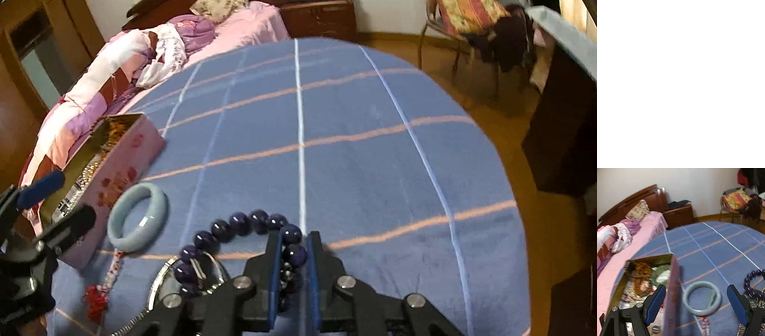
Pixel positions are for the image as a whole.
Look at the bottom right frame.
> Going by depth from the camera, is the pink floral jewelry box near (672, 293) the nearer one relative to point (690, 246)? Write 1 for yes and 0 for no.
1
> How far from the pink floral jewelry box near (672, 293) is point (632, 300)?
12.0 cm
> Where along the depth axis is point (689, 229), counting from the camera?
40.0 cm
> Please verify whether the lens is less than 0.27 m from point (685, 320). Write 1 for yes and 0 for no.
1
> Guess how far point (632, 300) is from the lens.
19.6 cm
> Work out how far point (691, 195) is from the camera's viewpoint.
179.0 cm
